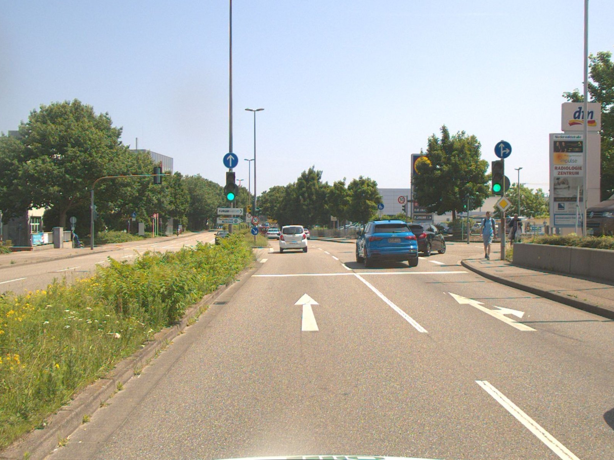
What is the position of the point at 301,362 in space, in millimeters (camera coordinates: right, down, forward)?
(-66, 1419, 6975)

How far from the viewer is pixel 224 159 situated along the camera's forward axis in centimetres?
2424

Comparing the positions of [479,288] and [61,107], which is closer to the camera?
[479,288]

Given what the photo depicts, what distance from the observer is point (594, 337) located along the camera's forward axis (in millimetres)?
8555

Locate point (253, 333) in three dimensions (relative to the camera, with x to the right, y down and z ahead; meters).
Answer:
(-0.77, 1.40, 8.82)

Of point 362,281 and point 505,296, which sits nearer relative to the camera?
point 505,296

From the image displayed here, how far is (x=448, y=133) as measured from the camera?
4977 cm

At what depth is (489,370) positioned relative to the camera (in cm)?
660

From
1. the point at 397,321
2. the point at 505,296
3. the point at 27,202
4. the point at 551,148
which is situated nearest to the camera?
the point at 397,321

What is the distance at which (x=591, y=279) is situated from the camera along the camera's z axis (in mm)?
14885

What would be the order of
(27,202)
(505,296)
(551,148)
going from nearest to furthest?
(505,296)
(551,148)
(27,202)

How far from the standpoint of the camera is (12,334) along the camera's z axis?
6.18 meters

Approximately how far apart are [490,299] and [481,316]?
235 cm

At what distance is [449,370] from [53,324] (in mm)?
4568

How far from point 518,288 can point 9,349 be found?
1163 centimetres

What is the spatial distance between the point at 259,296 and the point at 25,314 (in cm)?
715

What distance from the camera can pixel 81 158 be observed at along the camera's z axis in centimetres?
6660

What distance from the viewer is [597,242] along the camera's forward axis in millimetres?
16171

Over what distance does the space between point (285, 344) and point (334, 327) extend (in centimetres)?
148

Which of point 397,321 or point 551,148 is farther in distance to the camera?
point 551,148

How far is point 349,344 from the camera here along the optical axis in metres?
7.99

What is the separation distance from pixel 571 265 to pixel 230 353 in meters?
12.3

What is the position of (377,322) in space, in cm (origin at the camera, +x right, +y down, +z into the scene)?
(109, 138, 962)
